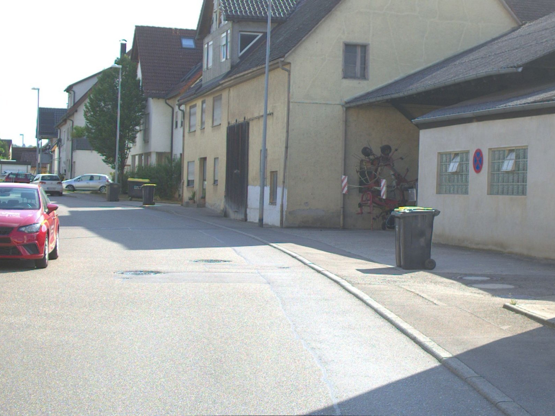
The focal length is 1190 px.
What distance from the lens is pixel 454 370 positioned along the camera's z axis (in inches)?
378

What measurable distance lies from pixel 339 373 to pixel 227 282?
8.70 metres

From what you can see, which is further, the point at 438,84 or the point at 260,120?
the point at 260,120

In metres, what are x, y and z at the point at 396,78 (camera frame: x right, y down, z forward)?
(4.10, -4.43, 41.01)

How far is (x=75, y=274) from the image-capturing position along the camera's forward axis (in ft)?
62.4

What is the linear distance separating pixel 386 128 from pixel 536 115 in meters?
16.3

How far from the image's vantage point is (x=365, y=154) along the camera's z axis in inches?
1606

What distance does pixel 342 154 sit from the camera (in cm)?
4060

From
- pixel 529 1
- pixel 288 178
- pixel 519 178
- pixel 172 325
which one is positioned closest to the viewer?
pixel 172 325

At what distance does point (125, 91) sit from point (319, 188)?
4024cm

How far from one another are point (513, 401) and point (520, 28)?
1394 inches

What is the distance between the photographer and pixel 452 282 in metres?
18.9

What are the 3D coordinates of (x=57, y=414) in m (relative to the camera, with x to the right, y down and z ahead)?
(-1.44, 1.34, 7.78)

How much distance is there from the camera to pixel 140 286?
17189 millimetres

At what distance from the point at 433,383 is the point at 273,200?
31.5 metres

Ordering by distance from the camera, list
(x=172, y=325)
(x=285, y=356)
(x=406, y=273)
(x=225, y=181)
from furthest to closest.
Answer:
1. (x=225, y=181)
2. (x=406, y=273)
3. (x=172, y=325)
4. (x=285, y=356)

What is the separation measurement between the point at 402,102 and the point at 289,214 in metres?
5.47

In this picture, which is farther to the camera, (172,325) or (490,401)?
(172,325)

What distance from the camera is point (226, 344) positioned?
11002 mm

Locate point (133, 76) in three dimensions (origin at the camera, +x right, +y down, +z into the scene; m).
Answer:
(-9.55, -8.61, 78.49)

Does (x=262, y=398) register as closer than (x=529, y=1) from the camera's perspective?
Yes

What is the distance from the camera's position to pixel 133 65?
257 ft

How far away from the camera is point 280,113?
4265 cm
